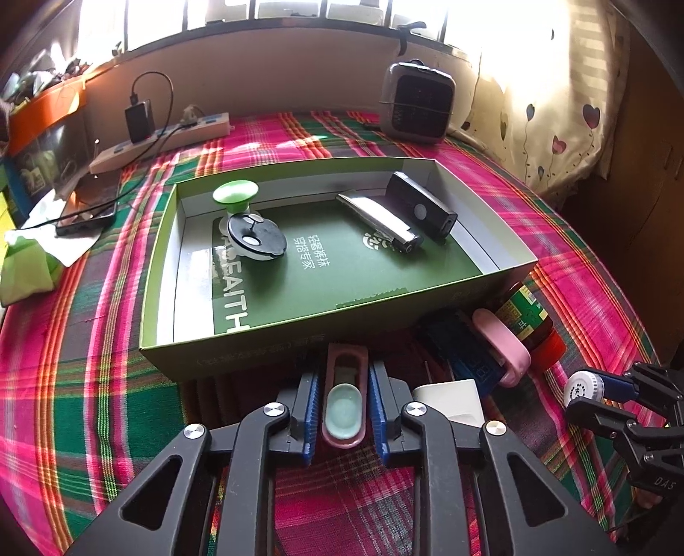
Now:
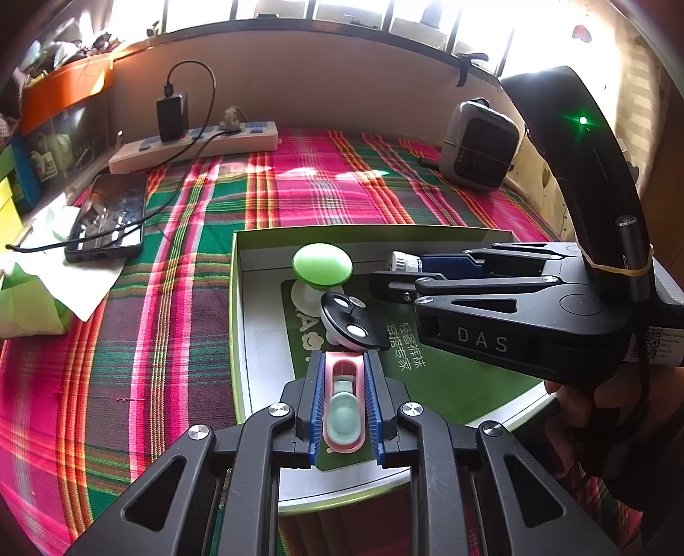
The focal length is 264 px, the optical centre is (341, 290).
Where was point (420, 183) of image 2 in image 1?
[357, 140]
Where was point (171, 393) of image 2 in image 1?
[123, 306]
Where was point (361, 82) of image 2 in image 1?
[306, 66]
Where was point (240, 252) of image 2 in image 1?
[181, 200]
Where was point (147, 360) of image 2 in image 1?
[110, 289]
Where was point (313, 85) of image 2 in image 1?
[262, 76]
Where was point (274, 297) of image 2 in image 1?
[206, 230]
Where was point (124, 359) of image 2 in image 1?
[95, 292]
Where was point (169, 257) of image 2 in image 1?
[134, 220]
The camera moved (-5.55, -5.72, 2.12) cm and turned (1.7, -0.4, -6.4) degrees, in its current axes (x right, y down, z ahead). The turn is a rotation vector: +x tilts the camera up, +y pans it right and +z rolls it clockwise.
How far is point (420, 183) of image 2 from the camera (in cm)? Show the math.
In image 1: (357, 140)
Lens distortion: too large to triangulate
Estimated depth ≈ 31.5 cm
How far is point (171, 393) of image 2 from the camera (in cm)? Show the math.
In image 1: (123, 306)
Lens distortion: too large to triangulate
Estimated depth ≈ 11.3 cm
